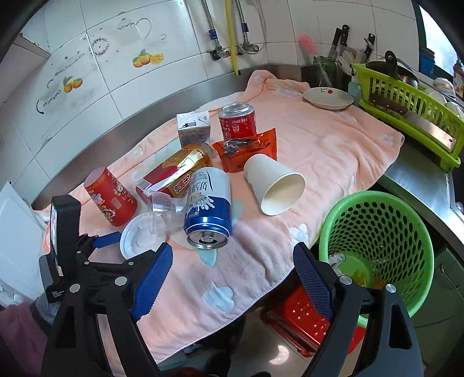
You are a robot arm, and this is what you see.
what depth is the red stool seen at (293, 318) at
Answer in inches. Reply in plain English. In camera coordinates, the red stool seen at (293, 318) has a depth of 14.6 inches.
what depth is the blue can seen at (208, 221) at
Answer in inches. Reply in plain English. In camera coordinates, the blue can seen at (208, 221) has a depth of 8.4 inches.
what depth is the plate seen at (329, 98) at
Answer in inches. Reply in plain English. In camera coordinates, the plate seen at (329, 98) has a depth of 19.2 inches.
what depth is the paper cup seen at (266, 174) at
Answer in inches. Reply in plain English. In camera coordinates, the paper cup seen at (266, 174) has a depth of 9.5 inches.
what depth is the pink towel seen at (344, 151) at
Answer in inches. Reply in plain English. In camera coordinates, the pink towel seen at (344, 151) has a depth of 12.6 inches.
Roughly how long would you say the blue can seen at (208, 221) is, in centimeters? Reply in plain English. The longest measurement of the blue can seen at (208, 221) is around 12.0 centimeters.
